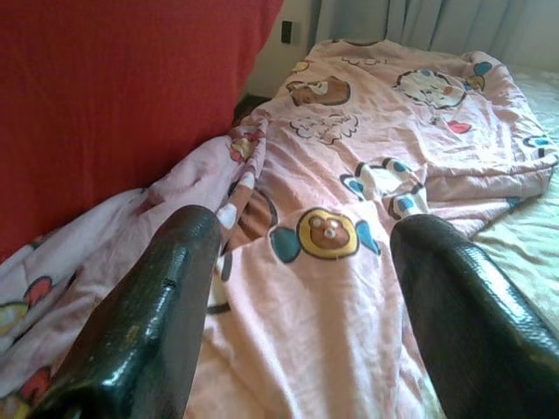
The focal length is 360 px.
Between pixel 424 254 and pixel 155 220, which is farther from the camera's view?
pixel 155 220

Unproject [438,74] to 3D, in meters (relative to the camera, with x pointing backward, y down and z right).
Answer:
(-0.928, -0.364, 0.425)

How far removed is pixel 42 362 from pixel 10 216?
13.1 centimetres

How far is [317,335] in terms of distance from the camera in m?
0.323

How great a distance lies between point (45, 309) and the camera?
0.330 metres

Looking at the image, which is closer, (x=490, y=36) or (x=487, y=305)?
(x=487, y=305)

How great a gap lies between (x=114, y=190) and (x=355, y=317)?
1.074ft

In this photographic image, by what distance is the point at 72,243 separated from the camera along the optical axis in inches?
14.56

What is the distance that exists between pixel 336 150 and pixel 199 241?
56.8cm

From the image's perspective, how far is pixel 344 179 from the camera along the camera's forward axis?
1.839 ft

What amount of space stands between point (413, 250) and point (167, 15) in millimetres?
335

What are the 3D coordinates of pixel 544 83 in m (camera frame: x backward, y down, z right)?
(-1.033, -0.381, 0.792)

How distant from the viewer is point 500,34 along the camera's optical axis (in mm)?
1105

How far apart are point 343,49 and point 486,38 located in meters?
0.508

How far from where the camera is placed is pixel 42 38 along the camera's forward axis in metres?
0.235

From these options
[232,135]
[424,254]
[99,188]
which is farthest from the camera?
[232,135]

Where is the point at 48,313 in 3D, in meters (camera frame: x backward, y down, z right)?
(-0.325, 0.097, -0.218)

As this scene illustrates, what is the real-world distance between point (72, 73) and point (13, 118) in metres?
0.055

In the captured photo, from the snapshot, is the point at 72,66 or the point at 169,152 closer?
the point at 72,66

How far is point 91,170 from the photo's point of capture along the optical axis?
1.225 ft

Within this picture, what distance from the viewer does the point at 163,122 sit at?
1.418ft

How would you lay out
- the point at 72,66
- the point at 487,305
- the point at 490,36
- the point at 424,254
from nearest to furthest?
1. the point at 487,305
2. the point at 424,254
3. the point at 72,66
4. the point at 490,36

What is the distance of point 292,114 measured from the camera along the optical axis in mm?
724
